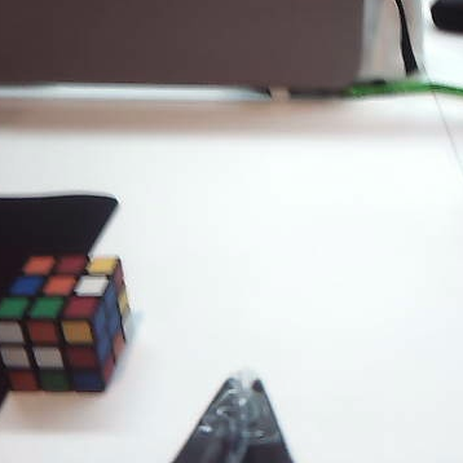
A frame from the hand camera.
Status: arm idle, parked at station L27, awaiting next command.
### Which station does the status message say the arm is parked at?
The arm is parked at station L27.

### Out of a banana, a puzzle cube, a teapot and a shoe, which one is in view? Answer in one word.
Cube

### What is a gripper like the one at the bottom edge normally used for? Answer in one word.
Grasping

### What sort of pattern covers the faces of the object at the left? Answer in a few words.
Grid of multicoloured squares

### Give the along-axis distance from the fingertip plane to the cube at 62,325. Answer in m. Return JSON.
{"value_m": 0.162}

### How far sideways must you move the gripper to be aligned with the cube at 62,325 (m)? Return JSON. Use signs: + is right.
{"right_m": -0.124}

